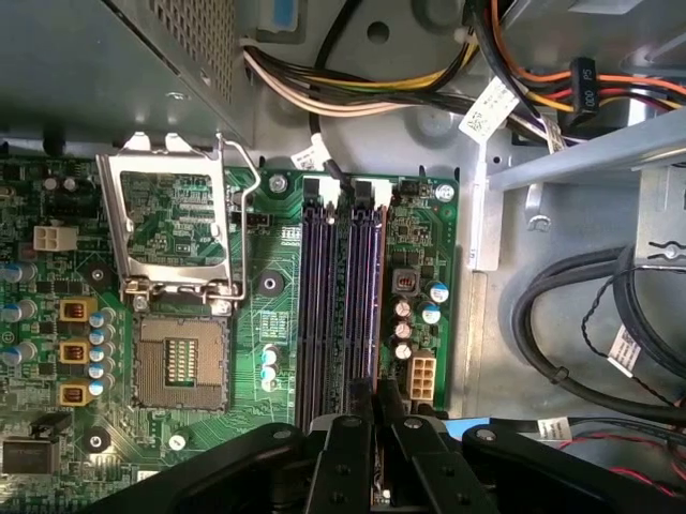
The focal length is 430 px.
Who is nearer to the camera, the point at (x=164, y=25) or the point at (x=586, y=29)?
the point at (x=164, y=25)

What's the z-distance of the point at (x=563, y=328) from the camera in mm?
approx. 206 mm

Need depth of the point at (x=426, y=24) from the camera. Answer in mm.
approx. 189 mm

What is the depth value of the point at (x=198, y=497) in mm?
approx. 82 mm

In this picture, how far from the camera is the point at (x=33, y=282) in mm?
approx. 182 mm

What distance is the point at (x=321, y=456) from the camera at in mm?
approx. 94 mm

